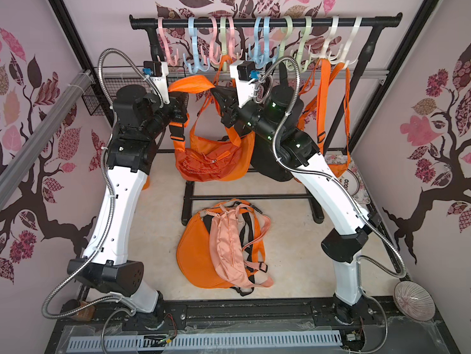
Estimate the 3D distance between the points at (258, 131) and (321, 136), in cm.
30.8
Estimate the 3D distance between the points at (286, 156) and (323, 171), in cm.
8.6
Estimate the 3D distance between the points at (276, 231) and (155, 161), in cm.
56.6
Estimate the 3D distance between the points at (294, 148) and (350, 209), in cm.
17.2
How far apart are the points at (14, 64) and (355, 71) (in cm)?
93.2
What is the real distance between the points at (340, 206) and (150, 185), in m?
0.866
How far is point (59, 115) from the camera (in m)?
0.728
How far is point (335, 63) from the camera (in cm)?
65.9
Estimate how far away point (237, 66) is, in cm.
46.8
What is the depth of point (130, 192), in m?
0.438
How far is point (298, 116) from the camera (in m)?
0.465
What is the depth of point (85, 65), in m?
0.874
